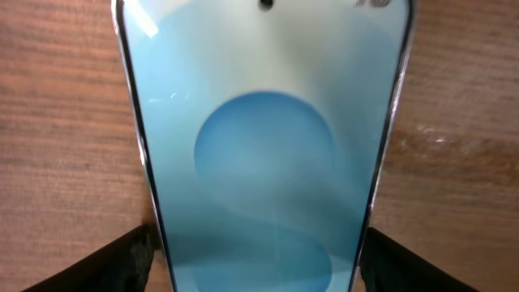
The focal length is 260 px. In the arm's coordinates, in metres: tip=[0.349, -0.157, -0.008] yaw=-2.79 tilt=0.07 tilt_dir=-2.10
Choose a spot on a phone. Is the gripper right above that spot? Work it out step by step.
Phone: at (259, 163)
Where the gripper would land: (257, 239)
Offset right in the picture ≈ 0.001 m
Offset up in the picture ≈ 0.032 m
Picture right, in the arm's axes = (cos(yaw), sin(yaw)) = (cos(-2.79), sin(-2.79)) = (-0.939, -0.344)
Picture up, in the arm's axes = (-sin(yaw), cos(yaw)) = (0.344, -0.939)
Move = offset right × picture right + offset up × picture up = 0.001 × (-0.939, -0.344) + 0.032 × (0.344, -0.939) = (0.010, -0.030) m
New position = tip + move = (0.349, -0.157) + (0.010, -0.030) = (0.359, -0.187) m
Distance to move = √(0.010² + (-0.030)²) = 0.032 m
Lined up (within 0.02 m)? 0.032 ≥ 0.02, so no
